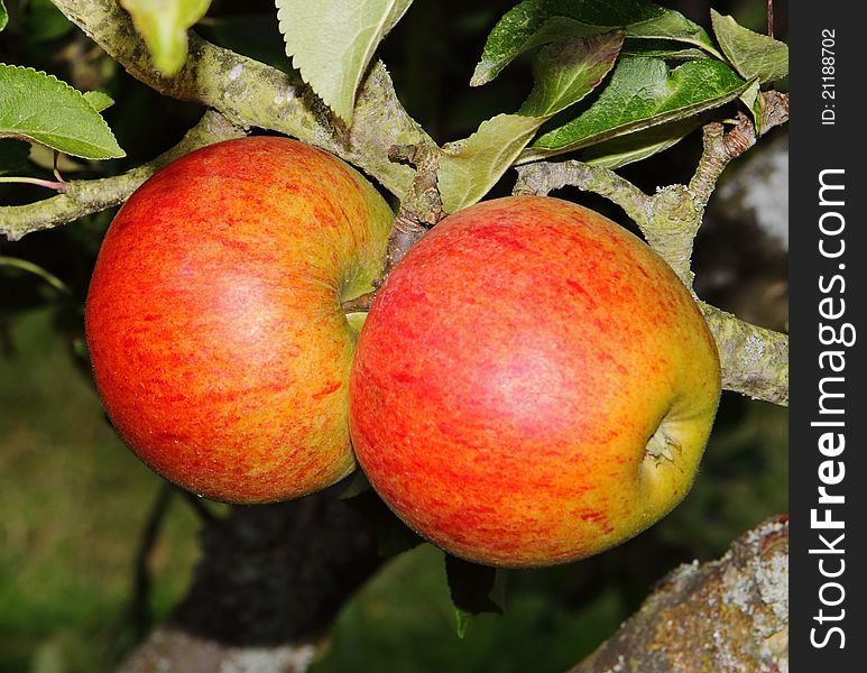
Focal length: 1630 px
Operator: Camera distance of the sunlit leaf at column 518, row 129 in millimetres? No need to be exact.
Robot: 341 millimeters
Operator: How far into the scene is the red and yellow apple at column 532, row 385, counting from the camera in millimetres? No need to be exact.
Robot: 321 millimeters
Operator: Length of the straight line joining the surface at column 550, row 180 and the sunlit leaf at column 518, row 129 in millimetres? No need to be exact.
Robot: 25 millimeters
Operator: please estimate depth for the twig at column 586, row 182
Give it in millimetres. No need to be exact.
Robot: 365 millimeters
Operator: What's the camera's distance to the green leaf at column 642, row 102 in millimetres? No need to be exact.
Robot: 358 millimeters
Operator: how far is it the red and yellow apple at column 532, row 385 to the surface at column 522, row 541
Give it in millimetres. No need to be exact.
Robot: 34 millimeters
Operator: What's the depth to the surface at column 97, row 325 in millimetres? No need to be exact.
Robot: 350 millimeters
